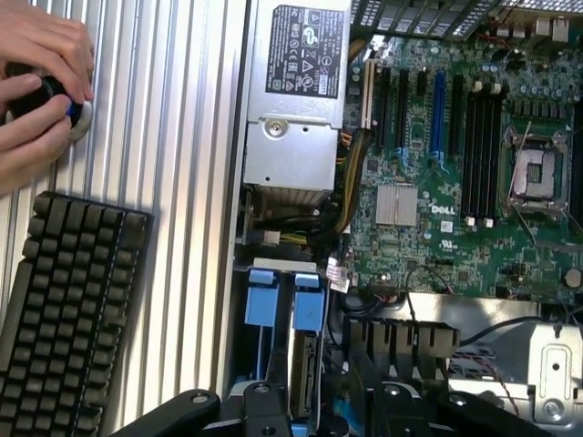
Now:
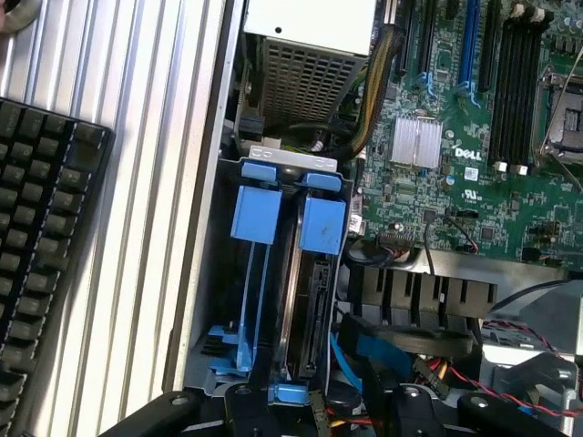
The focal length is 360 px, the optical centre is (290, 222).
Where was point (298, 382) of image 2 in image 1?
[299, 421]
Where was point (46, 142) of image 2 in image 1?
[104, 231]
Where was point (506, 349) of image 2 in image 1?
[469, 381]
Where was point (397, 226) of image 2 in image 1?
[384, 276]
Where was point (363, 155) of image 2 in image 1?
[347, 230]
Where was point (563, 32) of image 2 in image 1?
[522, 96]
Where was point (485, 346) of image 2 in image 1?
[450, 380]
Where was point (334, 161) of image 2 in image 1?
[314, 263]
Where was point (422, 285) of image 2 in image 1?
[397, 334]
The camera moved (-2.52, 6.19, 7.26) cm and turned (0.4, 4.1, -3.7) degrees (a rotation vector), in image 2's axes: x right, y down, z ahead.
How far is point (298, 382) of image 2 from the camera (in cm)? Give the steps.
Same point in image 1: (299, 421)
Lens distortion: small
Without the rotation = (299, 421) rotated by (-0.4, -4.1, 3.7) degrees = (260, 424)
Shift in y = 424 - 382 = 42 px
Pixels from centre = 424 - 222 = 202 px
Depth = (focal length * move down - pixels from centre * move ahead) / shift = (360 * 6.19 - 202 * 7.26) / 42 = (2228.4 - 1466.52) / 42 = 761.88 / 42 = 18.1 cm
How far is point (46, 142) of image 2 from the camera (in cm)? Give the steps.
Same point in image 1: (104, 231)
Lens distortion: small
Without the rotation = (104, 231) rotated by (-0.4, -4.1, 3.7) degrees = (70, 221)
Shift in y = 221 - 142 = 79 px
Pixels from centre = 221 - 222 = -1 px
Depth = (focal length * move down - pixels from centre * move ahead) / shift = (360 * 6.19 - (-1) * 7.26) / 79 = (2228.4 - (-7.26)) / 79 = 2235.66 / 79 = 28.3 cm
